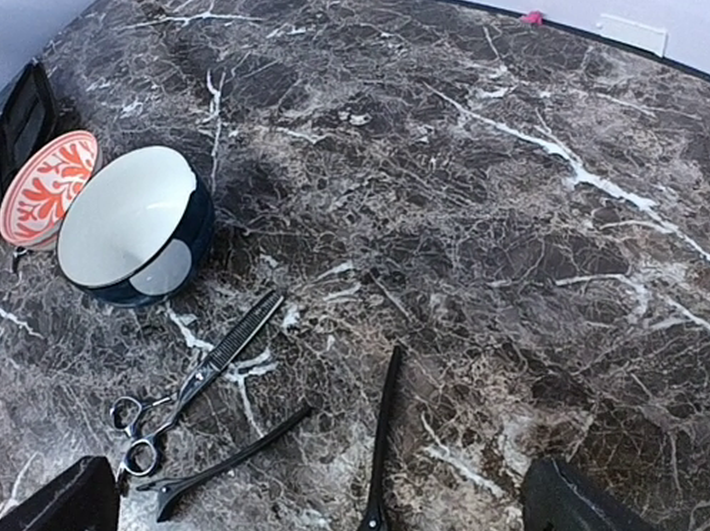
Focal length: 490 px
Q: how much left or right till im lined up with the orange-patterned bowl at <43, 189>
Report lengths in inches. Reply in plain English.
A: The left/right displacement of the orange-patterned bowl at <43, 189> relative to the tool tip is 10 inches left.
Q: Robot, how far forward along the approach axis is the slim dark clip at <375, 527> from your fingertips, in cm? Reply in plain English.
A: Projected onto the approach axis, the distance from the fingertips to the slim dark clip at <375, 527> comes to 7 centimeters.
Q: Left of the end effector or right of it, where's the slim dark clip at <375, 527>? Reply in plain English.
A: The slim dark clip at <375, 527> is positioned to the gripper's right.
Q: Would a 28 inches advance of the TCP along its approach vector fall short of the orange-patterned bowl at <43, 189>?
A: no
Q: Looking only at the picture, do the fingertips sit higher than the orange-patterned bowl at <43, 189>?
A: No.
